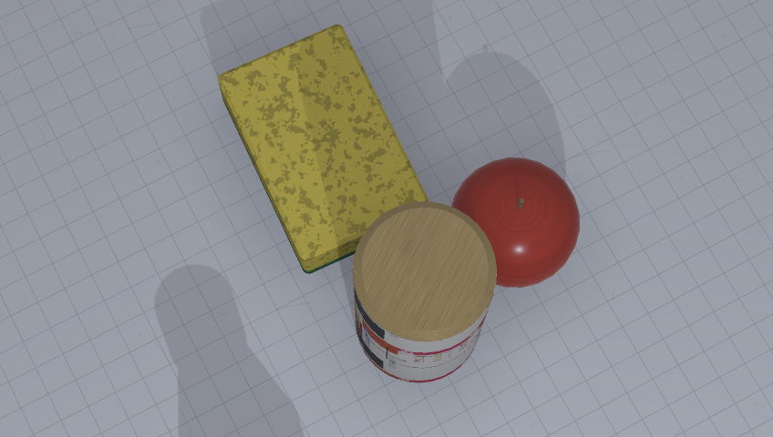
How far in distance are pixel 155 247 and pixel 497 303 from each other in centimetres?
18.6

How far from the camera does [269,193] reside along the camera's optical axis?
824 millimetres

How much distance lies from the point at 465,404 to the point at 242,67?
21.3 cm

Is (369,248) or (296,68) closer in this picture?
(369,248)

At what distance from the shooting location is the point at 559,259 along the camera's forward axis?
0.793 meters

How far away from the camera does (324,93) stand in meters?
0.827

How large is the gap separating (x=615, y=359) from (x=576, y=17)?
195 mm

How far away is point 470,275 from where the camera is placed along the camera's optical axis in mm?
711

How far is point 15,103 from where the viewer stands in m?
0.860

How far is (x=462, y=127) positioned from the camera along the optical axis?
85.8 cm

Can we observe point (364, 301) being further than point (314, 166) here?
No

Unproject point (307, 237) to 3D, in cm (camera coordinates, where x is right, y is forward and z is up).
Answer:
(-4.1, 80.6, -1.0)

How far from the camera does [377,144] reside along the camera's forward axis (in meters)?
0.820

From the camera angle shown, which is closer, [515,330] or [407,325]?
[407,325]

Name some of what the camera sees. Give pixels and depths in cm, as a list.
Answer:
- sponge [319, 144]: 82.0 cm

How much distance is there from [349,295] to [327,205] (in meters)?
0.054

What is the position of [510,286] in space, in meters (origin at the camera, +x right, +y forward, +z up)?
(0.064, 0.805, -0.035)

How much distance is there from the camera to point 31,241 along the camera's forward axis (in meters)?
0.839
